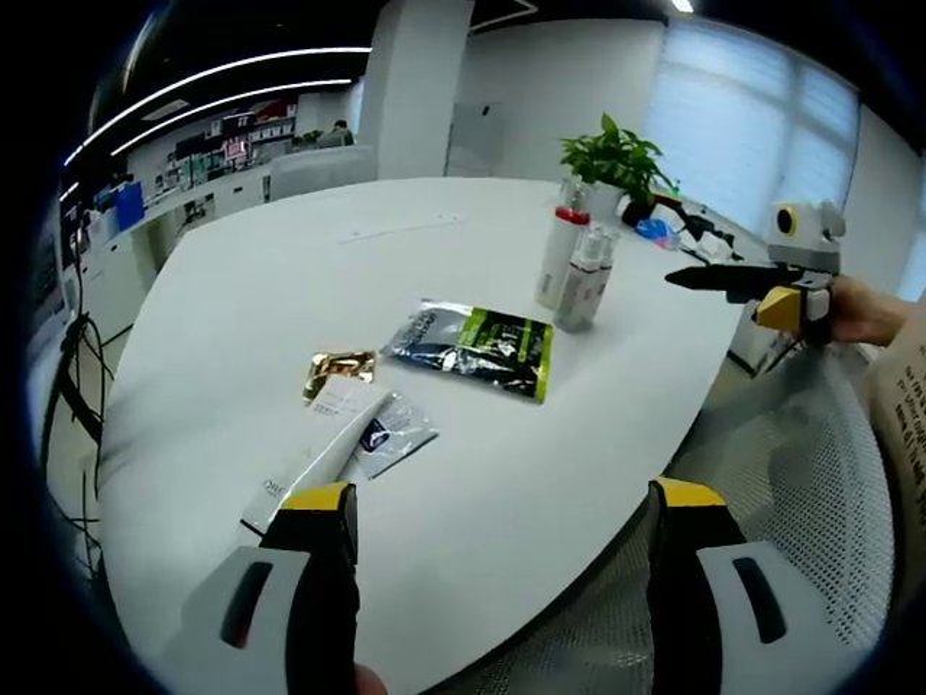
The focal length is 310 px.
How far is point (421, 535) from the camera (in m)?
0.17
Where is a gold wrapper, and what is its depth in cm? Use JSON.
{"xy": [355, 365], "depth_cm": 26.6}
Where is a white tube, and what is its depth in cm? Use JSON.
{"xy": [345, 406], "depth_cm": 21.4}
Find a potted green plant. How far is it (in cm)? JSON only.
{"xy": [612, 159], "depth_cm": 79.5}
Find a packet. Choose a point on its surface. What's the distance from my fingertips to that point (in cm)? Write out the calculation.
Where the fingertips would meet: pixel (486, 473), depth ≈ 12.4 cm
Packet: pixel (489, 346), depth ≈ 30.8 cm
Forward = object depth - fingertip depth = 30.8 - 12.4 = 18.4 cm
Right of the fingertips ≈ -0.1 cm
Down from the fingertips ≈ -5.9 cm
Distance = √(forward² + right² + down²) = √(18.4² + (-0.1)² + (-5.9)²) = 19.3 cm
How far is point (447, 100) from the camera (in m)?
2.10
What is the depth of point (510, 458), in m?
0.22
